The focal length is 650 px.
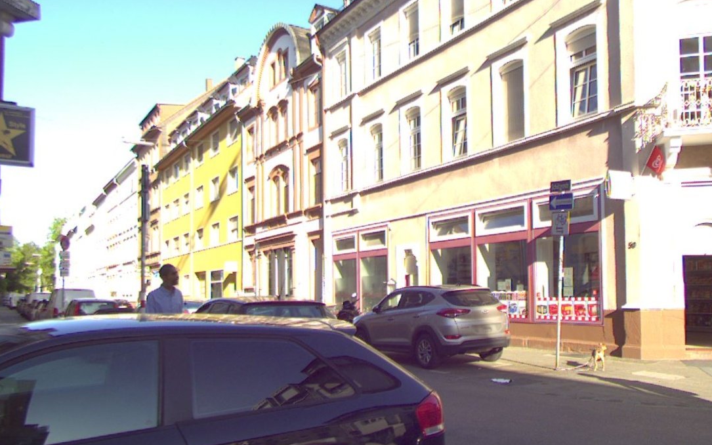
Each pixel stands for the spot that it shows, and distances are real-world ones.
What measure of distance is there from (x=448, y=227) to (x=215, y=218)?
22402 millimetres

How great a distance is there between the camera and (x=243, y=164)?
117ft

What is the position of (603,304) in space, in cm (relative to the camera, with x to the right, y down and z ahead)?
(547, 173, 1414)

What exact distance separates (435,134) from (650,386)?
463 inches

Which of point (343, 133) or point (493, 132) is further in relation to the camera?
point (343, 133)

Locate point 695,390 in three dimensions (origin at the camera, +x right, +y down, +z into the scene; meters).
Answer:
(4.96, 2.34, 9.21)

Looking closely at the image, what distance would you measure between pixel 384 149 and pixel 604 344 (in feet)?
39.9

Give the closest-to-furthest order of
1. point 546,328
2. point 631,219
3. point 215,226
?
point 631,219 < point 546,328 < point 215,226

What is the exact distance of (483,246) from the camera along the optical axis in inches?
710

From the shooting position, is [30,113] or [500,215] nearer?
[30,113]

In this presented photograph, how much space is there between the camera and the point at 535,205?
52.8 feet

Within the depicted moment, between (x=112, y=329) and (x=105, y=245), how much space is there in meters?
83.5

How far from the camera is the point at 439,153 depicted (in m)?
19.8

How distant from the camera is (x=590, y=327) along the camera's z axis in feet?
47.0

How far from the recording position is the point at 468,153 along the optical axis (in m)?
18.4

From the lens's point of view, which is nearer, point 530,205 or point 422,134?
point 530,205

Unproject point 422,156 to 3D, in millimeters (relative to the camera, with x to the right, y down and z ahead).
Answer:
(2116, -1978, 20536)

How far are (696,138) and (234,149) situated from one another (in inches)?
1097

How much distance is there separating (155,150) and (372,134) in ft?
121

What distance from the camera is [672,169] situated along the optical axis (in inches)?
532

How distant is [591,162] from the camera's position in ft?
47.9

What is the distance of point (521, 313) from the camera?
1636 cm

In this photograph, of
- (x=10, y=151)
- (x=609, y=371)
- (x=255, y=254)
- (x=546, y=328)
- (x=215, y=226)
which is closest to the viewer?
(x=10, y=151)
